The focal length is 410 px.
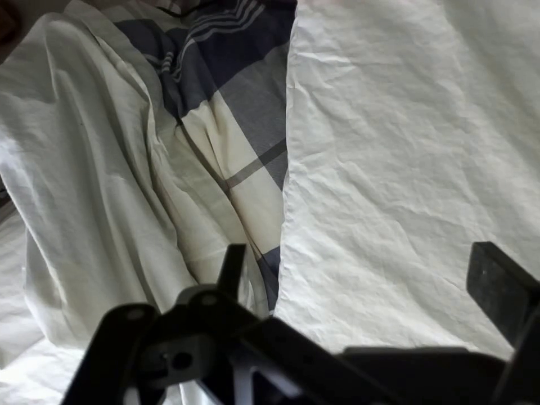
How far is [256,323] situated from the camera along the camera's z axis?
0.098m

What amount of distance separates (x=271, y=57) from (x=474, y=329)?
0.920 feet

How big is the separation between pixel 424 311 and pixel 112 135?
0.304m

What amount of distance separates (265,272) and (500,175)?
0.230m

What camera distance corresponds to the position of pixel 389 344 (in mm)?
323

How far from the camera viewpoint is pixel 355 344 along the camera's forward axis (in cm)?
33.0

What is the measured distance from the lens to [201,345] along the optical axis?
11.3cm

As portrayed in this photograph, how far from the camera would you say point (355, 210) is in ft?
0.989

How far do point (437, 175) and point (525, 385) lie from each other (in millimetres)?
229

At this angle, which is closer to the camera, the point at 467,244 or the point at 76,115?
the point at 467,244

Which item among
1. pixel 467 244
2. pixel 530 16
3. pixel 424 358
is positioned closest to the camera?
pixel 424 358

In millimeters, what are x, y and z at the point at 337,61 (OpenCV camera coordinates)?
(47, -98, 287)

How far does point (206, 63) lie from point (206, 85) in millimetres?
26

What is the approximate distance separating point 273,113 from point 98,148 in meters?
0.160

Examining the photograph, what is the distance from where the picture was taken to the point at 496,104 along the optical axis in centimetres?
26.9

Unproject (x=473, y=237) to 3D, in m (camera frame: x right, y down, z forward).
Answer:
(0.147, 0.025, 0.294)

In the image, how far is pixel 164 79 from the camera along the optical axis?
0.390m

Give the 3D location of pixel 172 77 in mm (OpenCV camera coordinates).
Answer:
(-91, -117, 391)

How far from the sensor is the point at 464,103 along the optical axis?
27.1 cm

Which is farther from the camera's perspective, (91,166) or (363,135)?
(91,166)

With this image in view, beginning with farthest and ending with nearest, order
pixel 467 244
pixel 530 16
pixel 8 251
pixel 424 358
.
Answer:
1. pixel 8 251
2. pixel 467 244
3. pixel 530 16
4. pixel 424 358

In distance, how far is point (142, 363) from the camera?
9.4 centimetres
